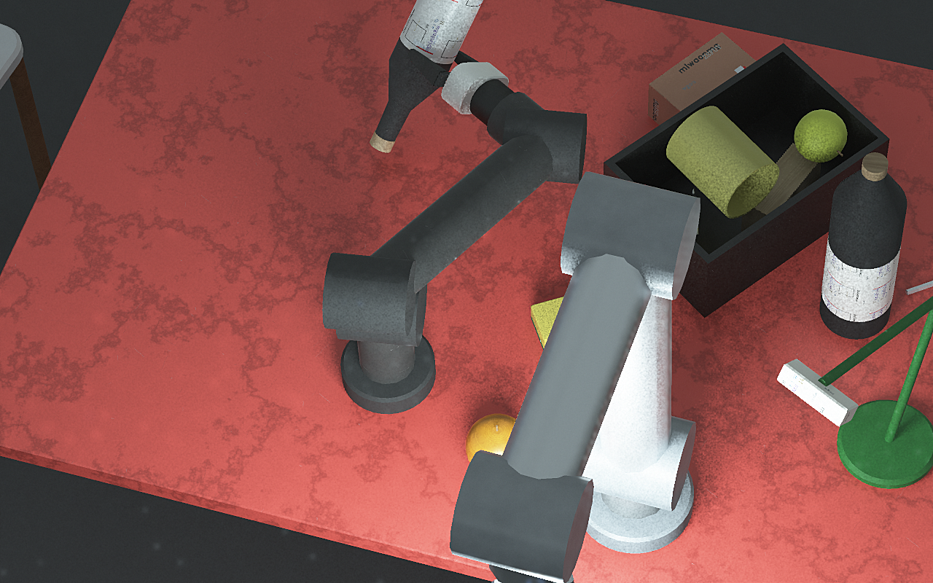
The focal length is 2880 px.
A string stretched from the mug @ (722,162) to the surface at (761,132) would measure 0.8 feet.
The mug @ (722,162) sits 11.6 feet from the camera.
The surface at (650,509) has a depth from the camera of 11.2 feet.
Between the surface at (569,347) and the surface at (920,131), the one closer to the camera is the surface at (569,347).
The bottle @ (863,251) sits 11.3 feet from the camera.
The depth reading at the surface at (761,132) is 12.4 feet.
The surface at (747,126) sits 12.4 feet from the camera.
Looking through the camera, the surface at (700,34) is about 12.7 feet away.
